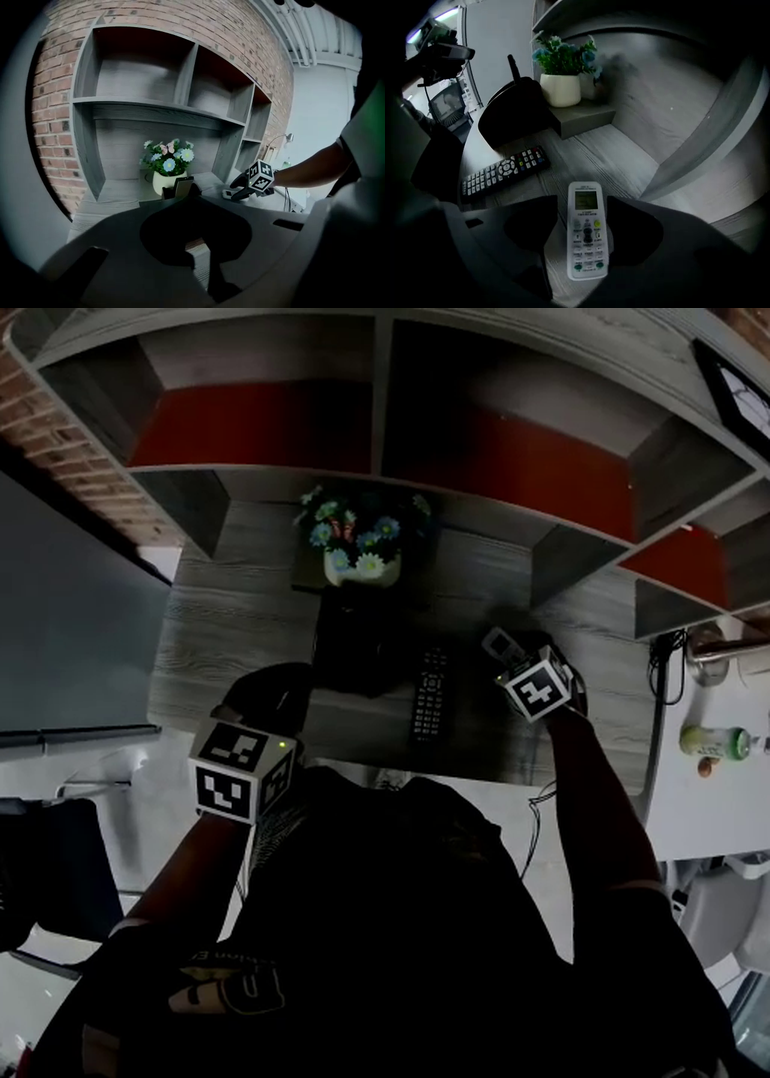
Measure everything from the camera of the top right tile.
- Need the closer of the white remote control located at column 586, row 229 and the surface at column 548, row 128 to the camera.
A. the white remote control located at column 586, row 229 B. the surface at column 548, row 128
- A.
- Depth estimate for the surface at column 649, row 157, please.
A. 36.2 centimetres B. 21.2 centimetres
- B.
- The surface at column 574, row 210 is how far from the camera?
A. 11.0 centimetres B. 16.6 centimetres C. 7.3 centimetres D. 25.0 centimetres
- A.
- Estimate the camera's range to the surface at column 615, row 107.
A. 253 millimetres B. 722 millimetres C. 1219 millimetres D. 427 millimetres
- A.
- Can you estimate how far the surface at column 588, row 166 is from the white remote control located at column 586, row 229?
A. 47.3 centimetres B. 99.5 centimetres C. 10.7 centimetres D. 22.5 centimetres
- C.
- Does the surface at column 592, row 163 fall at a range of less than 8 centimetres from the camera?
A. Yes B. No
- B.
